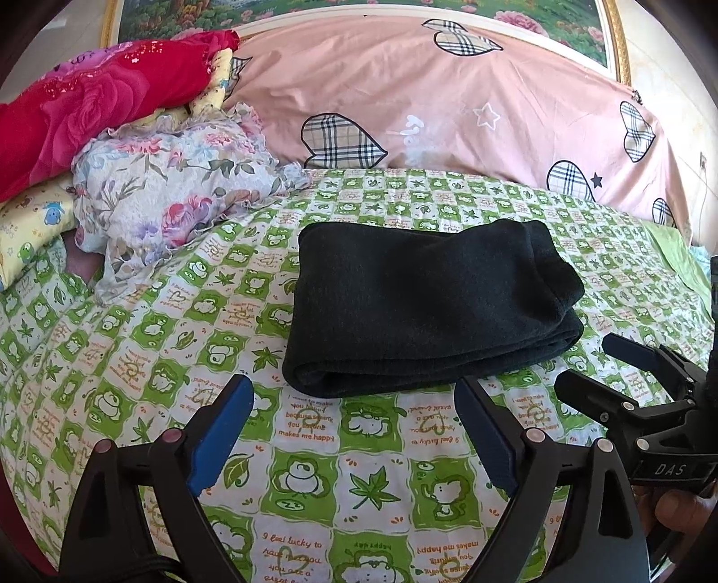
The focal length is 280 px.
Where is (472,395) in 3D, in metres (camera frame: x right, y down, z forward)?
(0.047, 0.037, 0.097)

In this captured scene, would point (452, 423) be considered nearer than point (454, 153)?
Yes

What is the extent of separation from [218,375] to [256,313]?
7.6 cm

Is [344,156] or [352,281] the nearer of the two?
[352,281]

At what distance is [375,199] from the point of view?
0.442 metres

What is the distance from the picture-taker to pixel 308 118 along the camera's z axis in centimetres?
49.0

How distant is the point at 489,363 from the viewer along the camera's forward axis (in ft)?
0.602

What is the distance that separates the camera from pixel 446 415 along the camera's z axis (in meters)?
0.166

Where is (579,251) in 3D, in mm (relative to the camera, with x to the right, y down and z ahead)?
(408, -90, 370)

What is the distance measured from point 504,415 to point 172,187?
1.467 feet

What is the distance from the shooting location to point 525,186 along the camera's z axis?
0.478 m

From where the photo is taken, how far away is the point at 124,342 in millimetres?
184

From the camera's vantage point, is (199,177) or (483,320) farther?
(199,177)

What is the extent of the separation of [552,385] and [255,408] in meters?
0.230

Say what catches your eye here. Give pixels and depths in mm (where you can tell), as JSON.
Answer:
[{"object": "floral cloth", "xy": [171, 188], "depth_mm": 316}, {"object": "black pants", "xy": [426, 309], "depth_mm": 177}, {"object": "red blanket", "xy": [90, 107]}, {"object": "green frog-print bed sheet", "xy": [350, 449], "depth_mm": 148}]

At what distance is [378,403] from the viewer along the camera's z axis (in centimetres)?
17.7

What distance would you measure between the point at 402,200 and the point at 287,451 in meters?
0.406

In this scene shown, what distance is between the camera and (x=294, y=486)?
0.413ft
